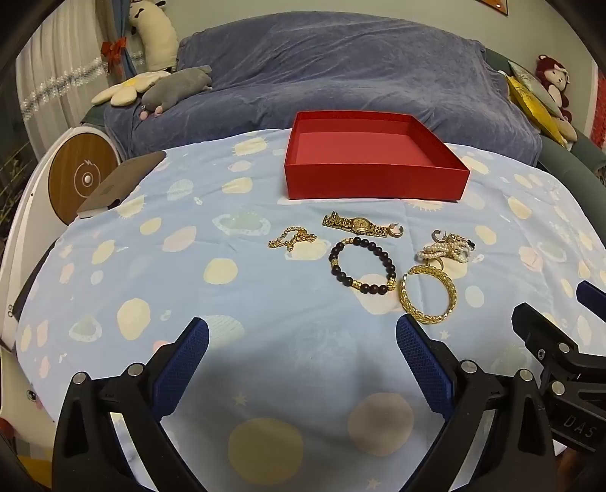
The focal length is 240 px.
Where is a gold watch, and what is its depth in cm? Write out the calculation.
Pixel: (360, 226)
Edge pixels: (323, 218), (402, 233)
Apparent size = √((402 - 323)² + (233 - 218)²) = 80 px
Physical size ≈ 8.8 cm
Depth = focal length × physical size / apparent size = 240 × 8.8 / 80 = 26.4 cm
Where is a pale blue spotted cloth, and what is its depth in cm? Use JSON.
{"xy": [303, 395], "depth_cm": 14.2}
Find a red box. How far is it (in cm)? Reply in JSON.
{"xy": [339, 154], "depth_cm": 36.4}
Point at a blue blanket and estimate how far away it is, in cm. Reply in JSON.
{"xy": [278, 65], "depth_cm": 93.5}
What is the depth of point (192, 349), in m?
0.090
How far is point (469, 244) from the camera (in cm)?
22.0
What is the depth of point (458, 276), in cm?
19.7
